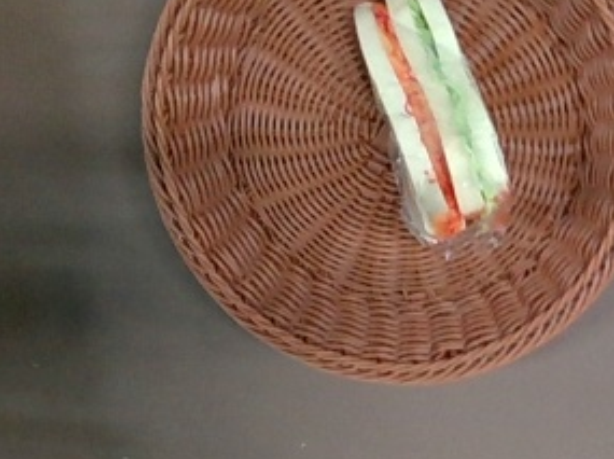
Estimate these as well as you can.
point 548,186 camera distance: 50.1 cm
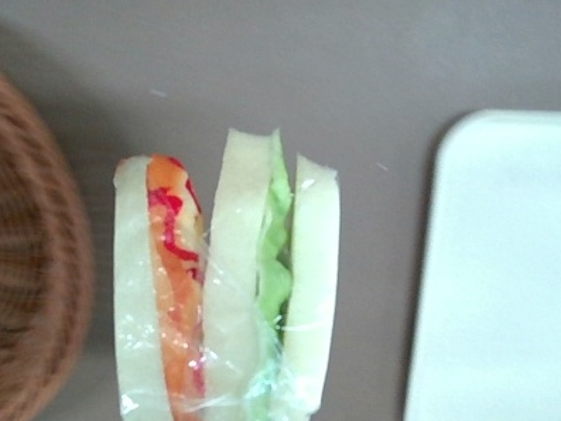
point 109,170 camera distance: 35.3 cm
